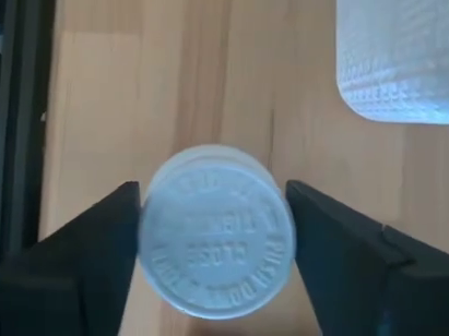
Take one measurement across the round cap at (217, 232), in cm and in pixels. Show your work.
True span ≈ 3.9 cm
Opposite edges: (139, 232), (294, 232)
Span in the image = 294 - 139 = 155 px
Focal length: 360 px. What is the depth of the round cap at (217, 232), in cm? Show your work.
Depth = focal length * true span / span in the image = 360 * 3.9 / 155 = 9.1 cm
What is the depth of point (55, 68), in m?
0.192
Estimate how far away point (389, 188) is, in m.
0.178
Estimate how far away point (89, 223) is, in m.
0.077
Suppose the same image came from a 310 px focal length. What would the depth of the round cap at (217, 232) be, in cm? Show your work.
Depth = focal length * true span / span in the image = 310 * 3.9 / 155 = 7.8 cm
